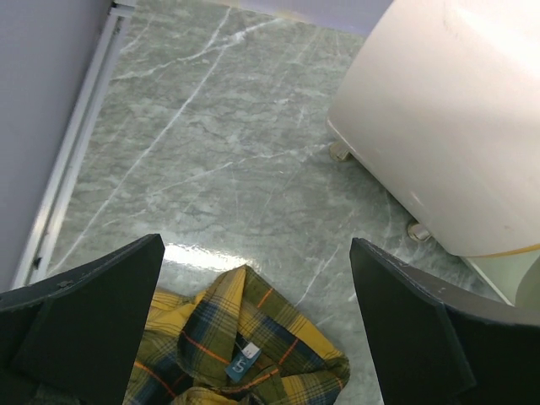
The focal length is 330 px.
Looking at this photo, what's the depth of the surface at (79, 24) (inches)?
15.7 inches or so.
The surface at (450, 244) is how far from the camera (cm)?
About 27.8 centimetres.
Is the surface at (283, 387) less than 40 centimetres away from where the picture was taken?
Yes
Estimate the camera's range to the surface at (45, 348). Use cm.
Approximately 7.3 centimetres.
